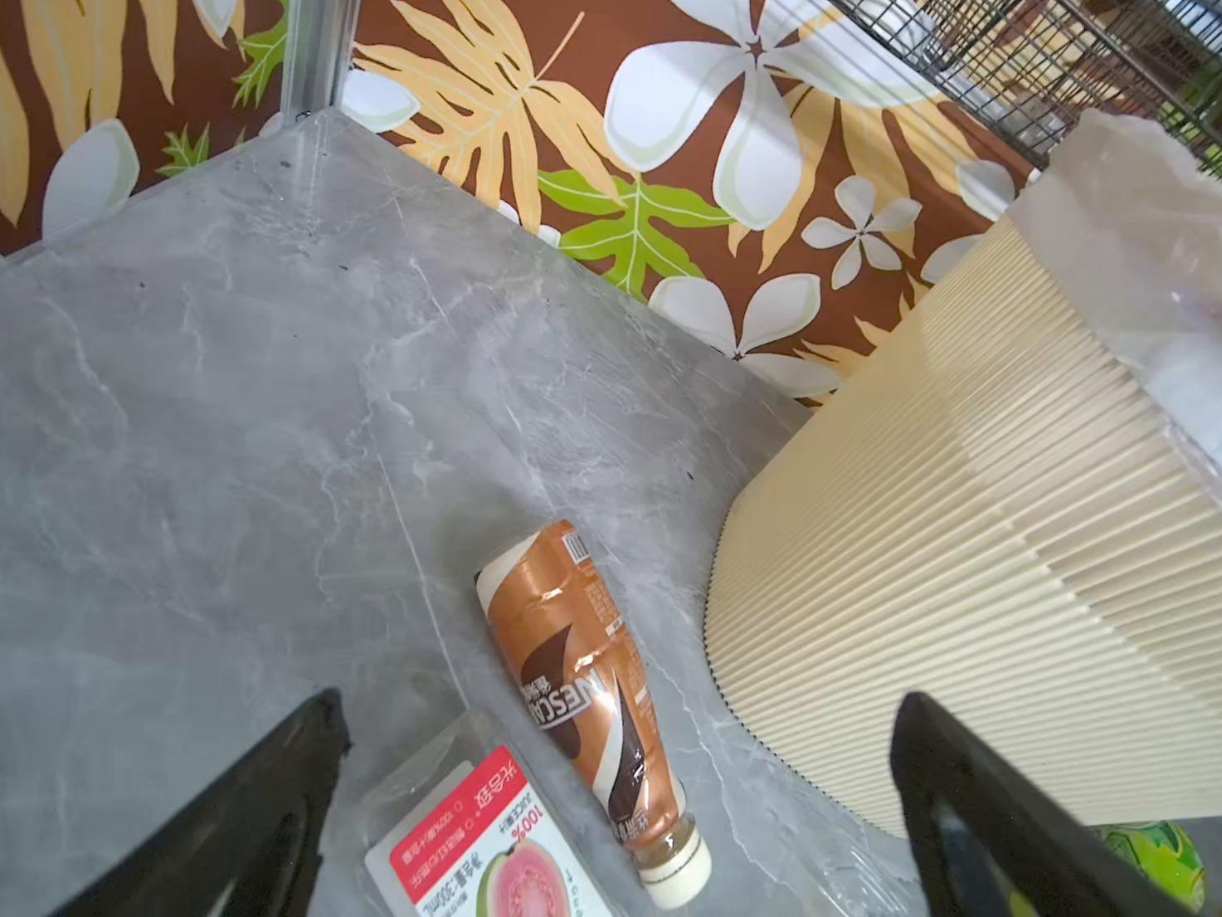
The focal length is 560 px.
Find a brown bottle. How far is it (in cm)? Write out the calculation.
Pixel: (581, 670)
Edge pixels: (556, 745), (651, 696)
Size in the image = √((651 − 556)² + (745 − 696)²) = 107 px
Physical size ≈ 4.8 cm
Depth = focal length × physical size ÷ size in the image = 560 × 4.8 ÷ 107 = 25.1 cm
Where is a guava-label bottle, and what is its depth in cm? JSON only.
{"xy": [484, 834], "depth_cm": 20.0}
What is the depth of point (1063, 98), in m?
0.421
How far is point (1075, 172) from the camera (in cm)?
23.2
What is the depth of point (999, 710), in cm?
23.7
